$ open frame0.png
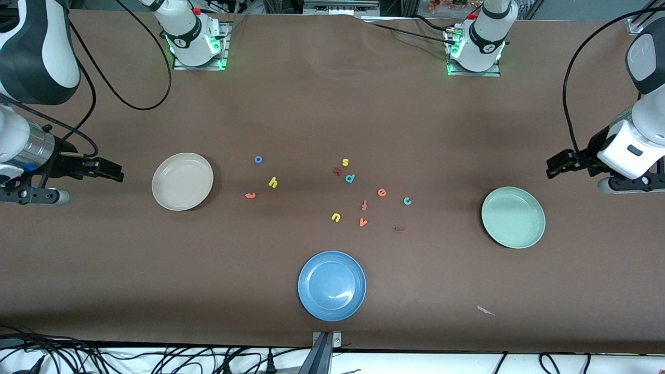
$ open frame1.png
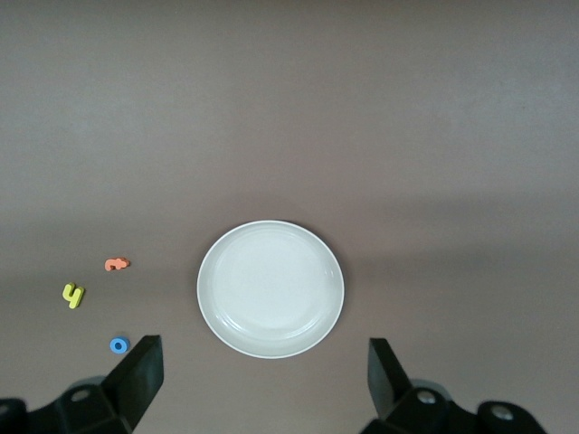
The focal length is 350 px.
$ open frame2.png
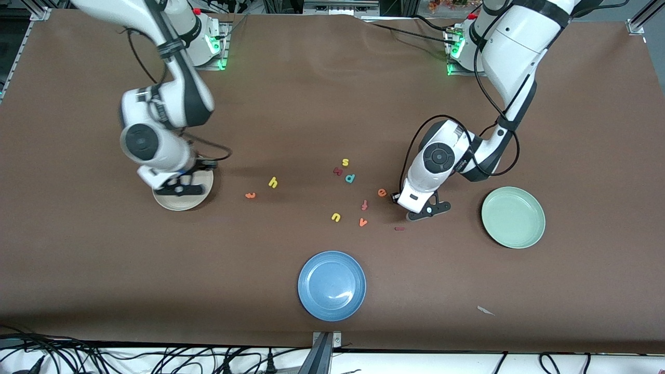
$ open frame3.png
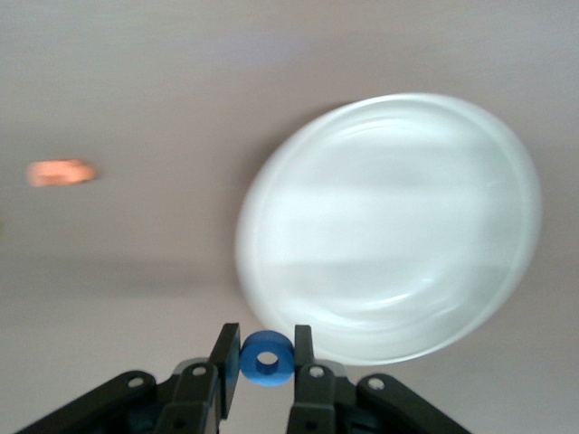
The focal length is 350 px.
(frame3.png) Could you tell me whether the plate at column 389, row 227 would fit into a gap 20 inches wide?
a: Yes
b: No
a
